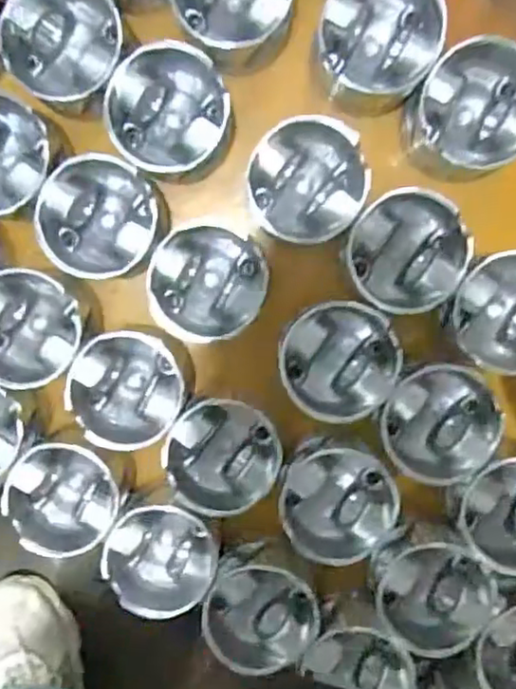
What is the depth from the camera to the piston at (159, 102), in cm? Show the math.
Edges: (170, 40), (170, 180)
Real span across the line of sight ~ 10.6 cm
Apparent span = 180 - 40 = 140 px
Focal length ~ 640 px
Depth = focal length * real span / apparent span = 640 * 10.6 / 140 = 48.5 cm
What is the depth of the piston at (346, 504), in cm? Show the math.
Edges: (339, 443), (339, 566)
Real span across the line of sight ~ 10.0 cm
Apparent span = 566 - 443 = 123 px
Depth = focal length * real span / apparent span = 640 * 10.0 / 123 = 52.0 cm
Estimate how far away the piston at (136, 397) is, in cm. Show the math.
Edges: (65, 386), (193, 386)
Real span across the line of sight ~ 10.2 cm
Apparent span = 193 - 65 = 128 px
Depth = focal length * real span / apparent span = 640 * 10.2 / 128 = 51.0 cm
